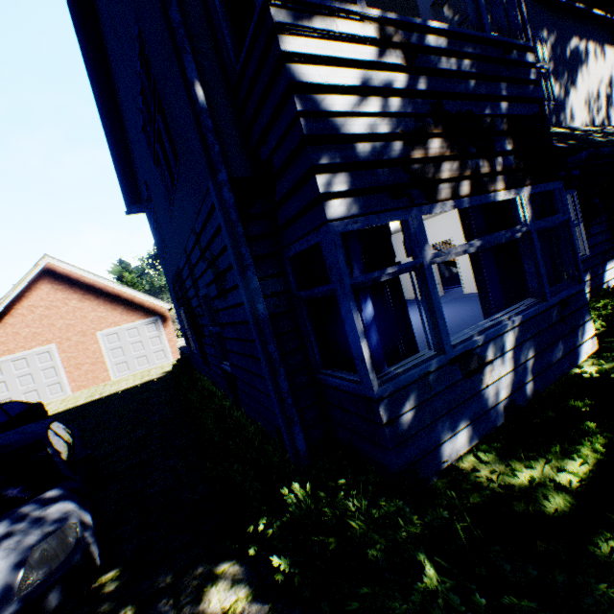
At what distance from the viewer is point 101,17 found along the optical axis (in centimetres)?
752

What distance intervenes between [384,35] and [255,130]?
5.17ft

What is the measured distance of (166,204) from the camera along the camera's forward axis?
6852 millimetres

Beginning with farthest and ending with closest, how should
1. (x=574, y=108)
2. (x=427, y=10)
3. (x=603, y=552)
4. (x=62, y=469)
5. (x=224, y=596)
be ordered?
(x=574, y=108) → (x=427, y=10) → (x=62, y=469) → (x=224, y=596) → (x=603, y=552)

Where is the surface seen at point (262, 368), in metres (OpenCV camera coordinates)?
(-0.54, 0.74, 3.69)

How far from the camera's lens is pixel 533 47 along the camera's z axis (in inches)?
274

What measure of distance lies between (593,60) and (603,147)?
5.47m

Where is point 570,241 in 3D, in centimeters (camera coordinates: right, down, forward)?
(389, -97, 454)

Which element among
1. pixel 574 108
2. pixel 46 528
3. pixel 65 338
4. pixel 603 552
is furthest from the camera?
pixel 65 338

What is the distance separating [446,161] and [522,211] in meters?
1.47

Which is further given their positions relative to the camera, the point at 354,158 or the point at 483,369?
the point at 483,369

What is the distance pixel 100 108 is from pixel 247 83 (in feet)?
30.9

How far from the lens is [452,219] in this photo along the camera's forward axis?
1185 centimetres

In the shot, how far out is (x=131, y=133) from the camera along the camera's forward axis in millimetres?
8680

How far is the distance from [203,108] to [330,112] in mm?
1440

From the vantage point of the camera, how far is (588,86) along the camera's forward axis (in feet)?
25.3

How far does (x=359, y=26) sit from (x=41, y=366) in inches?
848

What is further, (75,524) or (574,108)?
(574,108)

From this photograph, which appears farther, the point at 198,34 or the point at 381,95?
the point at 198,34

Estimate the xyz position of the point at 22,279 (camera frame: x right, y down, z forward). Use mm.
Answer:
(-15158, -1457, 16359)

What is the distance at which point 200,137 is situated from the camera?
3.33 meters

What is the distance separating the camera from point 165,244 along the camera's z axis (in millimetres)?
9633

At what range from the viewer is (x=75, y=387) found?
17.5 metres
